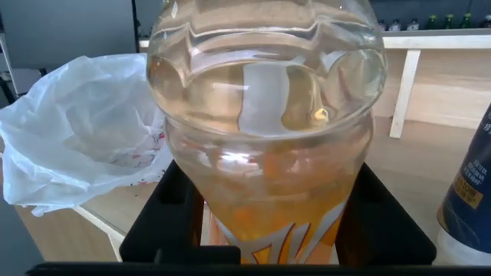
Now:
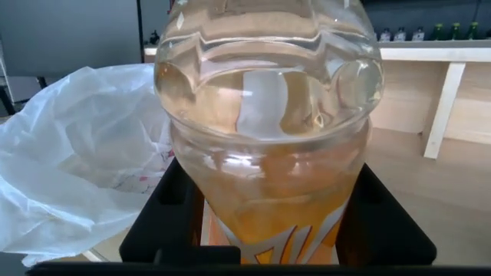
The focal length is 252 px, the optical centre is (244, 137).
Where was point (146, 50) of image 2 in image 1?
[141, 42]
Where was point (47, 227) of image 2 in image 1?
[51, 187]
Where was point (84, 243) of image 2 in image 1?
[82, 197]
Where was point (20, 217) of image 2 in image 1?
[28, 181]
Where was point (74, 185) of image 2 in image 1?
[73, 157]
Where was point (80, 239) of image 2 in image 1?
[78, 194]
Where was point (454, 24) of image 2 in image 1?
[448, 15]
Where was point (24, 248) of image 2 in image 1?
[33, 201]
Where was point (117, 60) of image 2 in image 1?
[114, 52]
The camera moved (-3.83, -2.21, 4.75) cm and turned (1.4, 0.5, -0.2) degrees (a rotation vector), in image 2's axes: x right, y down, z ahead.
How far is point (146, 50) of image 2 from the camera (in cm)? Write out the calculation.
Same point in image 1: (141, 42)
Lens distortion: small
Without the rotation = (141, 42) rotated by (-1.4, -0.5, 0.2) degrees = (140, 48)
Shift in x = 140 − 146 = -6 px, too small to triangulate
Depth ≈ 70.1 cm
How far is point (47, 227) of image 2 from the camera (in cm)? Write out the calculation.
Same point in image 1: (51, 187)
Lens distortion: small
Without the rotation = (51, 187) rotated by (-1.4, -0.5, 0.2) degrees = (46, 193)
Shift in y = 193 − 227 = -34 px
Pixels from centre = 193 − 137 = 56 px
Depth = (focal length × move down − pixels from centre × move ahead) ÷ shift = (252 × (-2.21) − 56 × 4.75) ÷ (-34) = (-556.92 − 266) ÷ (-34) = -822.92 ÷ (-34) = 24.2 cm
